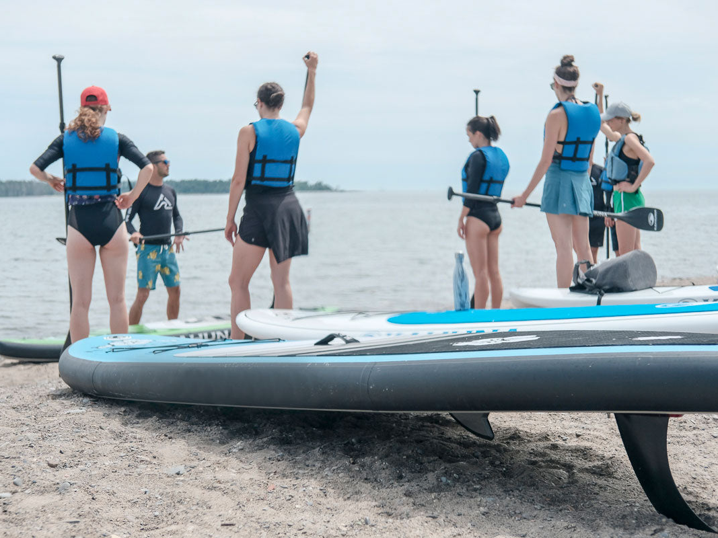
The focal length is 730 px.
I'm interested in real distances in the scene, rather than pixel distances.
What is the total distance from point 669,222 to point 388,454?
30089 mm

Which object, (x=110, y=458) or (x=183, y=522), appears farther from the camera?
(x=110, y=458)

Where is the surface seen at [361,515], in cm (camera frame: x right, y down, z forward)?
(1, 79, 235)

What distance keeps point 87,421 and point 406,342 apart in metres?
1.51

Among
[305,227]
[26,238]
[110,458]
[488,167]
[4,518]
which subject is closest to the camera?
[4,518]

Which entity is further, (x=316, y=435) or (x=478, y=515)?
(x=316, y=435)

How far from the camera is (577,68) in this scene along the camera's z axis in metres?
5.13

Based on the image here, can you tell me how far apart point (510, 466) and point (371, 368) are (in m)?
0.66

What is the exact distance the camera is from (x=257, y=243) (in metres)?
4.50

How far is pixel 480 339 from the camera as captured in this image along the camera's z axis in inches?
115

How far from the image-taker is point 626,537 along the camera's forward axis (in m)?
2.17

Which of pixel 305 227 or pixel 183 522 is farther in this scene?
pixel 305 227

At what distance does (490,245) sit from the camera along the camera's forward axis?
5807 millimetres

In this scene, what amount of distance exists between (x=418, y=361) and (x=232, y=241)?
222 centimetres

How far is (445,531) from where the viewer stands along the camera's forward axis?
7.31 feet

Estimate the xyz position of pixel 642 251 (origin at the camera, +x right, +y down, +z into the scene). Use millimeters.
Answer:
(1934, -117, 5023)

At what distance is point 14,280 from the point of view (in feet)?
45.5

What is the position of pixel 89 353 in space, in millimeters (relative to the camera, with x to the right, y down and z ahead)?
(-1461, 458, 3976)

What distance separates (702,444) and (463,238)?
3.19 metres

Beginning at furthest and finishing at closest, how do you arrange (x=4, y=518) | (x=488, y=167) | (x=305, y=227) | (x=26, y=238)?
(x=26, y=238)
(x=488, y=167)
(x=305, y=227)
(x=4, y=518)

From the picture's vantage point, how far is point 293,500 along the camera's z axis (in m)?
2.47

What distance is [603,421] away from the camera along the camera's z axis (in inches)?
134

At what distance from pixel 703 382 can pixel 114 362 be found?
8.87 ft
